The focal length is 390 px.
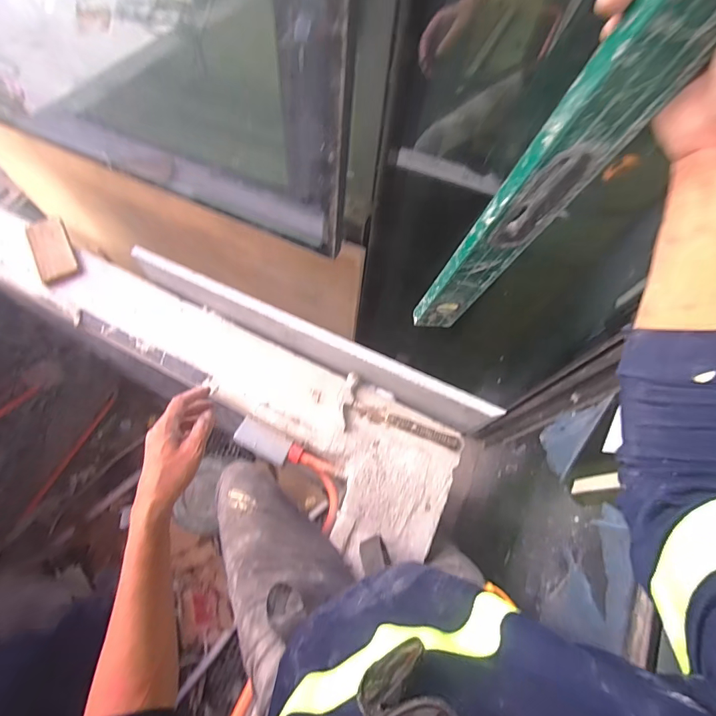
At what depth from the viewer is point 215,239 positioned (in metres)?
0.98

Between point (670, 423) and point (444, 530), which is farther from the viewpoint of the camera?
point (444, 530)

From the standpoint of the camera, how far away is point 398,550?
2.206 feet

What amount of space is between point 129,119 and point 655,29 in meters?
1.71

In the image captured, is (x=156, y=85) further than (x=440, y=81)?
Yes

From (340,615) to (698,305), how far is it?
1.479 feet

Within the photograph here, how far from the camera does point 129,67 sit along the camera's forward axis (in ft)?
4.31

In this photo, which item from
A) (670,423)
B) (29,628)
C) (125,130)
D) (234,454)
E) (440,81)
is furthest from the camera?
(234,454)

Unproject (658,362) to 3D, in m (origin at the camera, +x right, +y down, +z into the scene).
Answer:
(0.218, 0.002, 0.310)

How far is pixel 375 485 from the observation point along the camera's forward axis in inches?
27.89

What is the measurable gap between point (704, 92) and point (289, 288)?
34.32 inches

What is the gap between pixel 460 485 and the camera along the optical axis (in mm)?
1517

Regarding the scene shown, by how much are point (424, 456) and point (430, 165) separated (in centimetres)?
74.4

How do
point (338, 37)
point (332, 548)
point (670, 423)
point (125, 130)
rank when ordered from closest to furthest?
point (670, 423), point (338, 37), point (332, 548), point (125, 130)

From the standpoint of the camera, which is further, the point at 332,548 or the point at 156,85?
the point at 156,85

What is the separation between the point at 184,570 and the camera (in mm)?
1555

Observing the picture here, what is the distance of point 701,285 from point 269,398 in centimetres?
64.4

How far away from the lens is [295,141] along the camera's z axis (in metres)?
0.51

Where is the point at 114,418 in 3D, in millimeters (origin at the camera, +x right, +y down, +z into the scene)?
(-1242, 301, 1850)

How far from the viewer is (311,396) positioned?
0.77 meters

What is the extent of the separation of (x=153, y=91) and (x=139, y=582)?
1733 mm

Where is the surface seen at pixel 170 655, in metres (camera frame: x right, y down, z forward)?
(-0.198, 0.310, 0.397)

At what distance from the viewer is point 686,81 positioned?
10.27 inches
